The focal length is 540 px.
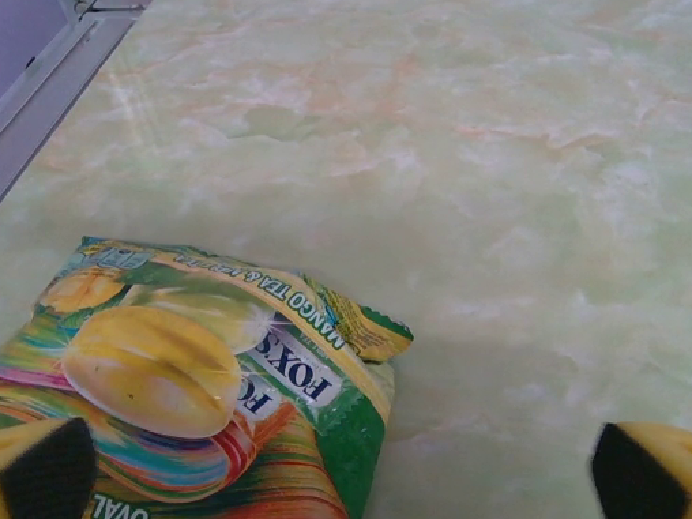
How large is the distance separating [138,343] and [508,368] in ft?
0.378

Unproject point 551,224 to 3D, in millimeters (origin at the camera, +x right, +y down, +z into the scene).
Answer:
(82, -14, 214)

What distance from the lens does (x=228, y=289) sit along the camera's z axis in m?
0.162

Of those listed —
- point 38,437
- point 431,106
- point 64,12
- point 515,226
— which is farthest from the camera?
point 64,12

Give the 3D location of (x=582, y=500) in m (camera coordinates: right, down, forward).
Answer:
(0.066, 0.067, 0.150)

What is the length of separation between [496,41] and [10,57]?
0.330 m

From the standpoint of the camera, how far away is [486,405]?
0.169 m

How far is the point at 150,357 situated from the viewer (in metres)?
0.149

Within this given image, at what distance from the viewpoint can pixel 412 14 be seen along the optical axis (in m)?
0.329

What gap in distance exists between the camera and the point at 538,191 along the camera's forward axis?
0.739 feet

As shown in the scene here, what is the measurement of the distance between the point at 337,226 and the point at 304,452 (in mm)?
101

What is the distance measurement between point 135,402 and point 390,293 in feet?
0.309

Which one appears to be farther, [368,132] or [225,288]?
[368,132]

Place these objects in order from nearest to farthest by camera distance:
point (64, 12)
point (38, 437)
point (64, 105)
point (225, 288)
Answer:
point (38, 437) → point (225, 288) → point (64, 105) → point (64, 12)

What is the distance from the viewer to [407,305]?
19.4 centimetres

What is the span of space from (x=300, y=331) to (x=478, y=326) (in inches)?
2.65

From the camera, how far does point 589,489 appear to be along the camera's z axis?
0.496 feet

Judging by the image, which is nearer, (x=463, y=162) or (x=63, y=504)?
(x=63, y=504)

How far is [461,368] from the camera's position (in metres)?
0.177

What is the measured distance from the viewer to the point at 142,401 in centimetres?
14.3

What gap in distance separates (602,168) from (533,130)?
1.46 inches

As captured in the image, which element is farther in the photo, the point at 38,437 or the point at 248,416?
the point at 248,416

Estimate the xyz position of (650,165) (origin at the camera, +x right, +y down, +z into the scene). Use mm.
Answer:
(132, -41, 231)
